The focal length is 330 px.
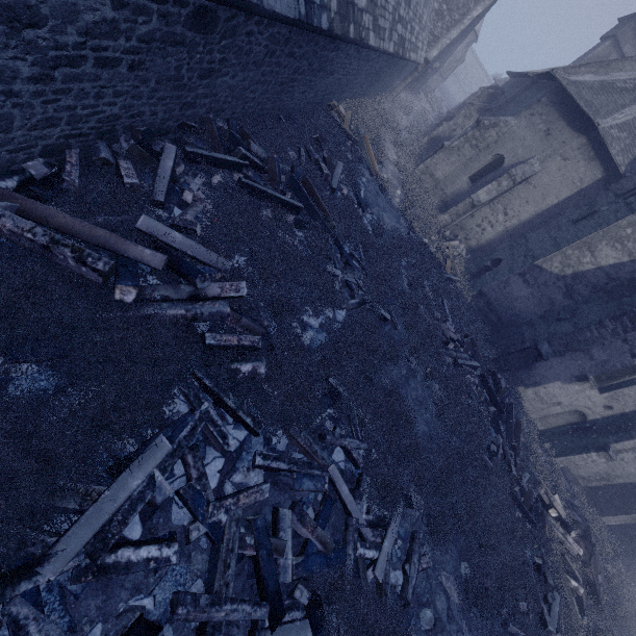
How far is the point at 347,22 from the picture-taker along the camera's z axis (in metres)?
7.67

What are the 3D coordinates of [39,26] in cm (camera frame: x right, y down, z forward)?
(-243, -255, 291)

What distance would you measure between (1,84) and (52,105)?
627 mm

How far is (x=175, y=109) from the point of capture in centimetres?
553

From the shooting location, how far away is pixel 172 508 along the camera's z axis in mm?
3834

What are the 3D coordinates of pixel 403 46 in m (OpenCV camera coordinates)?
(3.74, -11.89, 14.43)

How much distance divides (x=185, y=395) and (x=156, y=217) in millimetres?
2673

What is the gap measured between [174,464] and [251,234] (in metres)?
4.10

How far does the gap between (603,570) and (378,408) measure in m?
12.8

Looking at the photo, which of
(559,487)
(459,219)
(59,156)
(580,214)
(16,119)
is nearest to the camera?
(16,119)

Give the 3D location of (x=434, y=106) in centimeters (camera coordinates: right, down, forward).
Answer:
(1502, -2721, 4249)

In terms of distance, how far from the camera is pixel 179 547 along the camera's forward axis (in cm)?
373

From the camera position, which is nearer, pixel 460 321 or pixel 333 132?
pixel 333 132

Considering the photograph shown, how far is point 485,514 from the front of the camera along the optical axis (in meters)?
8.23

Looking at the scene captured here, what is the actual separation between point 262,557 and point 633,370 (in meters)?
15.2

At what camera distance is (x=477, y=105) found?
21336mm

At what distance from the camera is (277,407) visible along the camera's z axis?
5.16 m

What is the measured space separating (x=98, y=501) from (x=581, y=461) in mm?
16895

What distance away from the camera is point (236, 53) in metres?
5.47

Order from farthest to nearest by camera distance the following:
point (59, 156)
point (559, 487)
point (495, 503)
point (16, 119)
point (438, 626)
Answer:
point (559, 487), point (495, 503), point (438, 626), point (59, 156), point (16, 119)

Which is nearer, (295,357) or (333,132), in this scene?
(295,357)

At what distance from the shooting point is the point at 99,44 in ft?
11.4

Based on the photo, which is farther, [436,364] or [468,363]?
[468,363]
